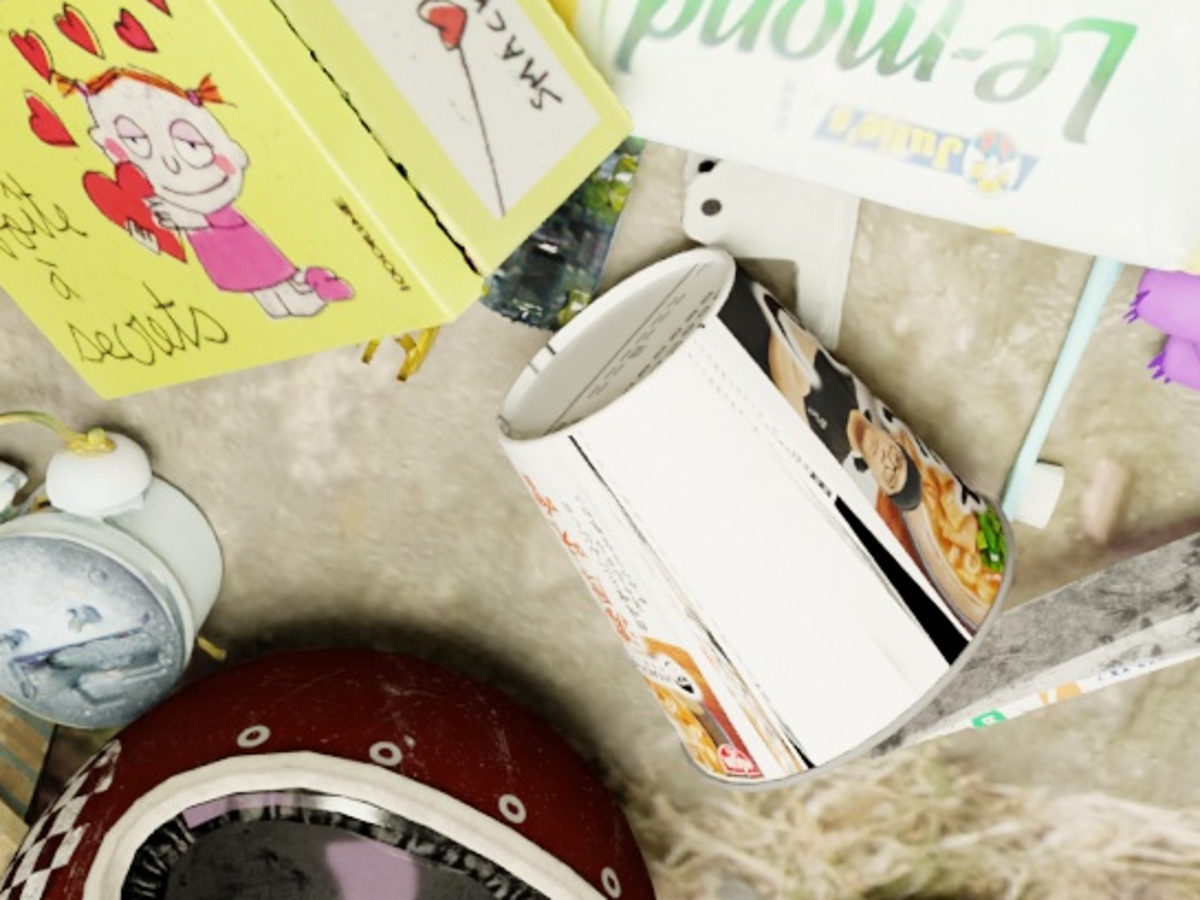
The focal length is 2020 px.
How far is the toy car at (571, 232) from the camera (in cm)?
62.7
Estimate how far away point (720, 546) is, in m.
0.544
